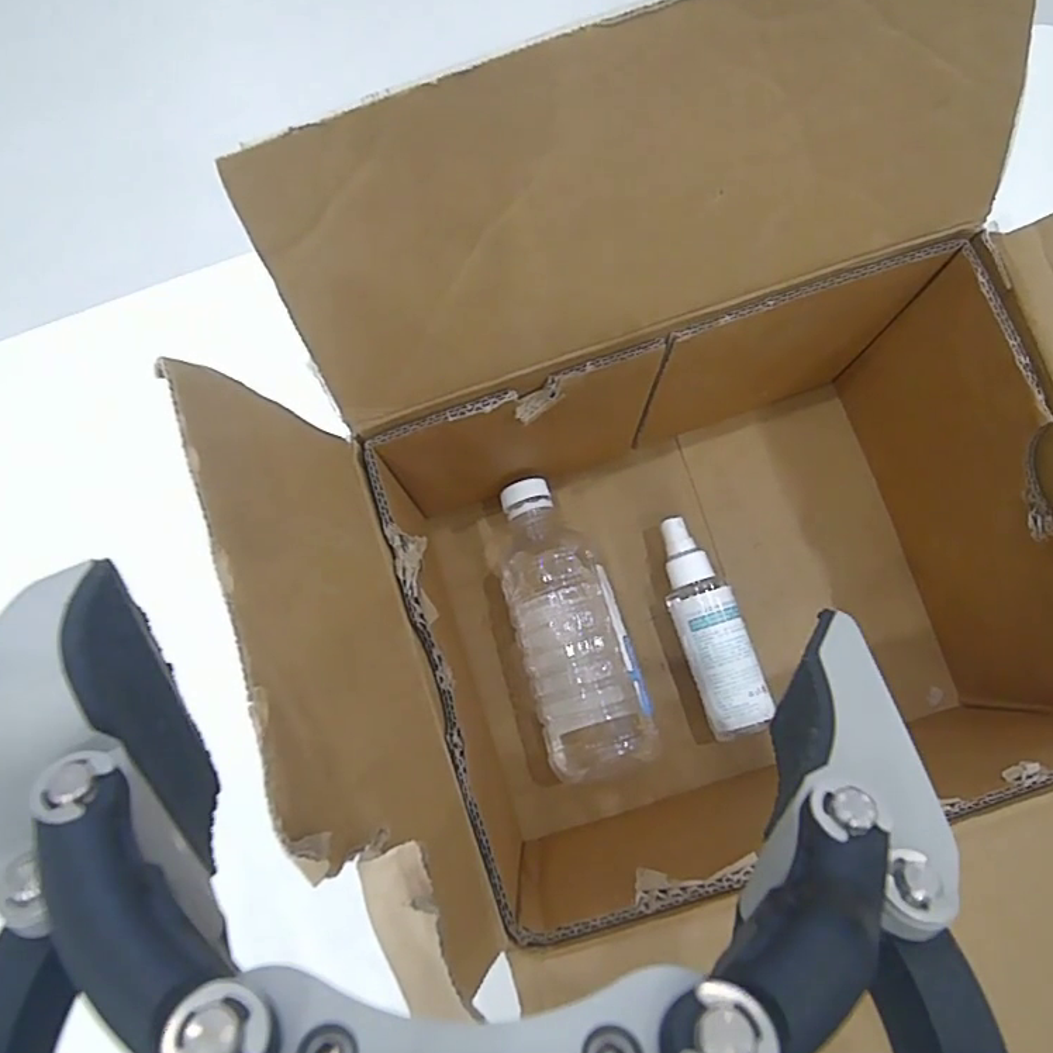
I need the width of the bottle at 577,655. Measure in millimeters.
66 millimeters.
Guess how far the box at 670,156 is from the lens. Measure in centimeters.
25 centimeters.
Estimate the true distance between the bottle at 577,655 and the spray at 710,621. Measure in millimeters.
81 millimeters.
